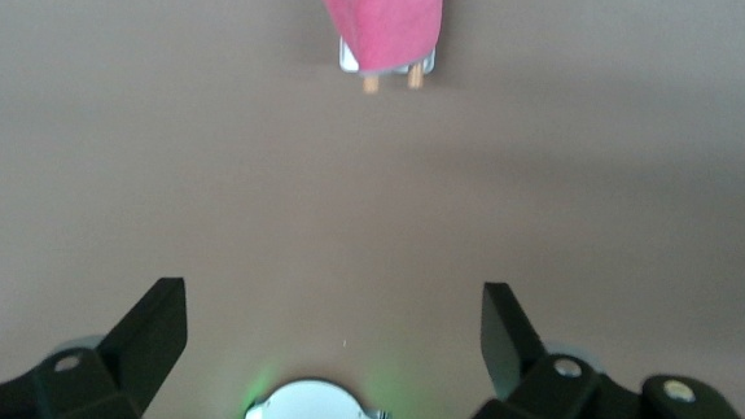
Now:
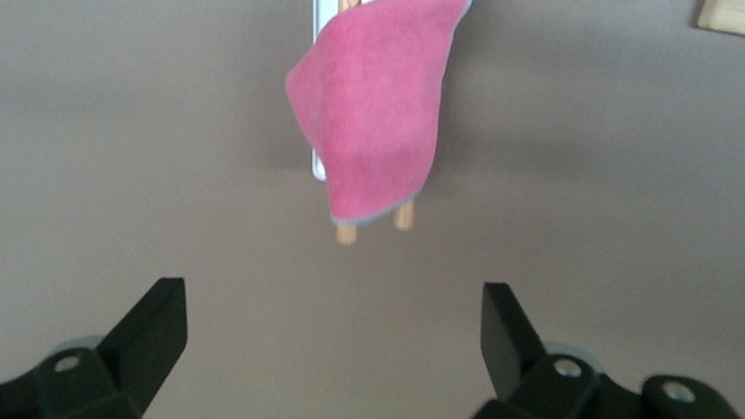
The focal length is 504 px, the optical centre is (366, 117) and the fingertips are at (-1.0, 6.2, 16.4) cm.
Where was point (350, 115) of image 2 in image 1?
out of view
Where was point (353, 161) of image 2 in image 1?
[377, 20]
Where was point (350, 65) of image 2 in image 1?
out of view
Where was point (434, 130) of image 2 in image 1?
[439, 8]
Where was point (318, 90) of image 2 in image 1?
out of view
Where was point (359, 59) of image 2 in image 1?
out of view
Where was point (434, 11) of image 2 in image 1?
out of view
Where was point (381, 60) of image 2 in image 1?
out of view
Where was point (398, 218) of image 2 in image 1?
[411, 79]
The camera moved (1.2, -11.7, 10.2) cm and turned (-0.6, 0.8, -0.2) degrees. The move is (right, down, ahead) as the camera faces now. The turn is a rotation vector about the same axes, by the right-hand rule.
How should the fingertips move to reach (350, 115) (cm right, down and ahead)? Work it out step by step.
Match in image 1: out of view, so can't triangulate
Estimated depth ≈ 32.3 cm
Right of the camera = (x − centre x) × depth / focal length = (350 − 366) × 32.3 / 504 = -1.0 cm
Down from the camera = (y − centre y) × depth / focal length = (115 − 117) × 32.3 / 504 = -0.1 cm
From the fingertips = (right, down, depth) − fingertips = (-1.0, -0.1, 32.3) − (-1.0, 6.2, 16.4) = (0.0, -6.3, 15.9) cm
Between the fingers? no
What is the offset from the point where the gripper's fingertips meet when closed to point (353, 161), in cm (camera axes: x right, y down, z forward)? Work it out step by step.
Match in image 1: (377, 20)
Lens distortion: small
Without the rotation = (377, 20) rotated by (0.6, -0.8, 0.2) degrees = (370, 15)
Parallax in y = 15 − 161 = -146 px
Pixels from centre = 15 − 117 = -102 px
Depth = (focal length × move down − pixels from centre × move ahead) / parallax = (504 × (-11.7) − (-102) × 10.2) / (-146) = (-5896.8 − (-1040.4)) / (-146) = -4856.4 / (-146) = 33.3 cm
Right of the camera = (x − centre x) × depth / focal length = (353 − 366) × 33.3 / 504 = -0.9 cm
Down from the camera = (y − centre y) × depth / focal length = (161 − 117) × 33.3 / 504 = 2.9 cm
From the fingertips = (right, down, depth) − fingertips = (-0.9, 2.9, 33.3) − (-1.0, 6.2, 16.4) = (0.1, -3.3, 16.9) cm
Between the fingers? no
